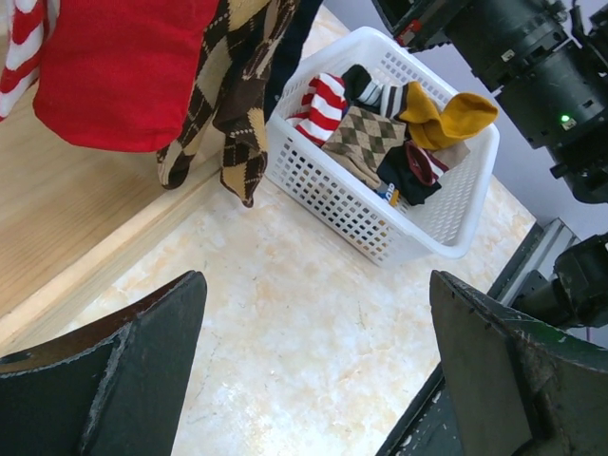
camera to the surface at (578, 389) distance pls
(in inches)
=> 2.5
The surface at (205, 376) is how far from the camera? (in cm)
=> 33.4
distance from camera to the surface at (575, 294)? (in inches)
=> 18.3
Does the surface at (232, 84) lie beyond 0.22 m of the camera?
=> yes
